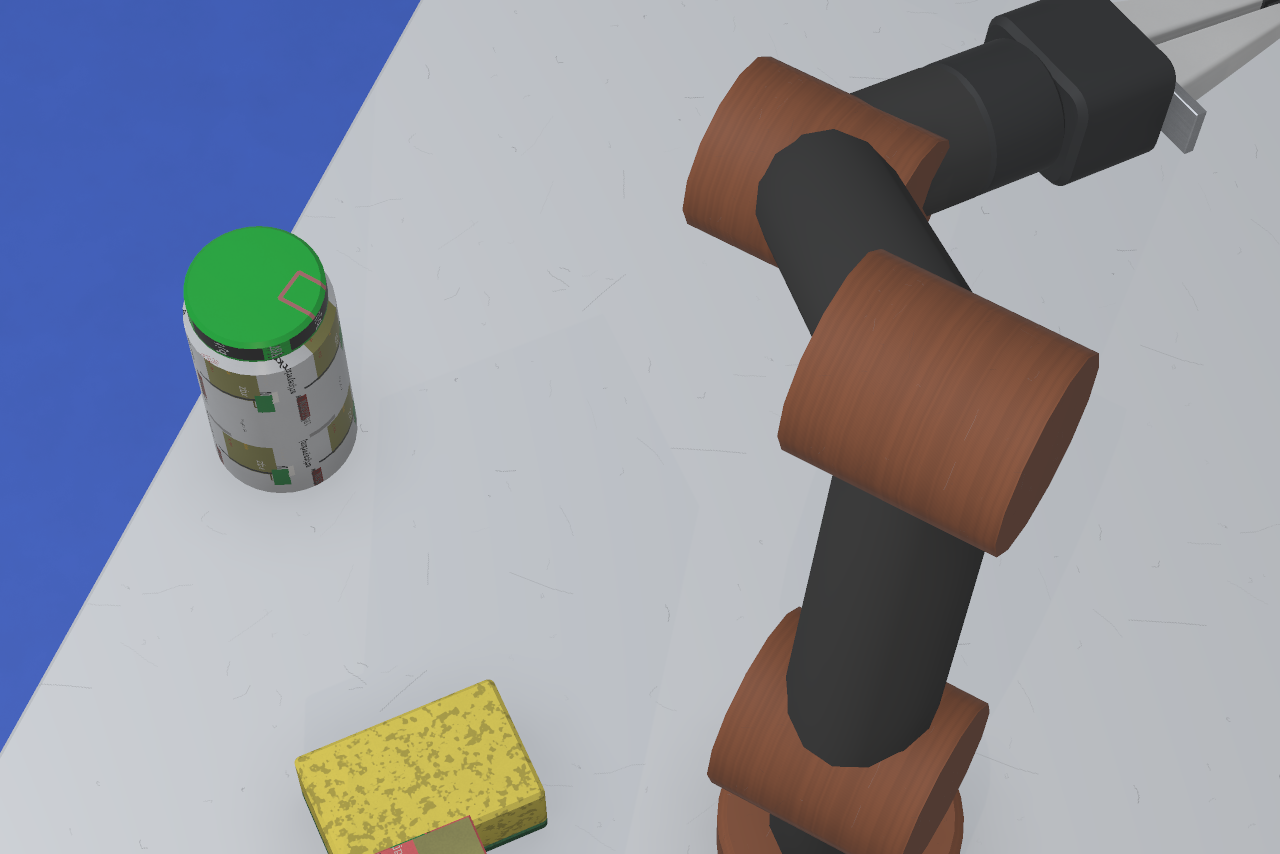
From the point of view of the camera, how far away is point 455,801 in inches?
56.43

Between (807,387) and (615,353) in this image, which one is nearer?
(807,387)

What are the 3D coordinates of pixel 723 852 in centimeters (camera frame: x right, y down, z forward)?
(3.5, 17.8, 142.8)

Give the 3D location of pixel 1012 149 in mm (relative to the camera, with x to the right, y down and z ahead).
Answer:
(159, -119, 1456)

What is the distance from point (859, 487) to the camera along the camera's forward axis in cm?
119.8

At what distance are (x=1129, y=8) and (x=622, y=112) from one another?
0.840ft

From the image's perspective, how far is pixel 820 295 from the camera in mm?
1269

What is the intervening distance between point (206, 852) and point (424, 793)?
103mm

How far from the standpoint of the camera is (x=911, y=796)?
4.321 feet

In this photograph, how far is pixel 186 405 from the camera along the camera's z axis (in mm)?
2618

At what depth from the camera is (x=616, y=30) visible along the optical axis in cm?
166.2

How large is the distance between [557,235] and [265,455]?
19.2 centimetres

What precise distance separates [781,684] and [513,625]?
0.211 metres

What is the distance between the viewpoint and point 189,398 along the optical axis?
2.621 m

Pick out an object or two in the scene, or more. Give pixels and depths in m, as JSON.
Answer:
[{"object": "sponge", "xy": [425, 777], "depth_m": 1.439}]

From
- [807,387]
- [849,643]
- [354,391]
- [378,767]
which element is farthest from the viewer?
[354,391]

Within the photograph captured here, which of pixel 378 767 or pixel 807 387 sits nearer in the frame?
pixel 807 387

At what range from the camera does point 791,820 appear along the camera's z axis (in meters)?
1.352
